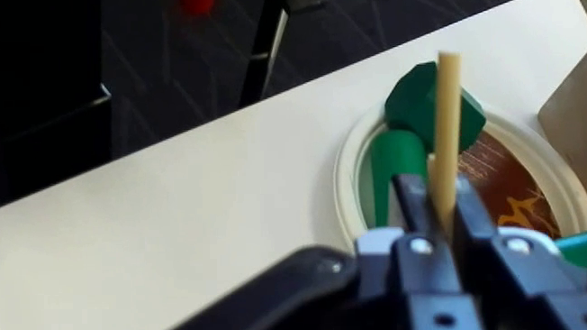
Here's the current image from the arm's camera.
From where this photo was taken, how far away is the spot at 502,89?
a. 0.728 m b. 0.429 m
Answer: b
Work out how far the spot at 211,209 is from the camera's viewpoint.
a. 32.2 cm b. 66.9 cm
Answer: a
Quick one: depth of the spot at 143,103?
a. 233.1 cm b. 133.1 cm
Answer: b
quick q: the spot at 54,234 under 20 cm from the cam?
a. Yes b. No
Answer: b
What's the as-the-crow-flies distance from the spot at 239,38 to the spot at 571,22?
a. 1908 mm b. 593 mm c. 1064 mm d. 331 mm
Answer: c
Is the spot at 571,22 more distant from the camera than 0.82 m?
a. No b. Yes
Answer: a
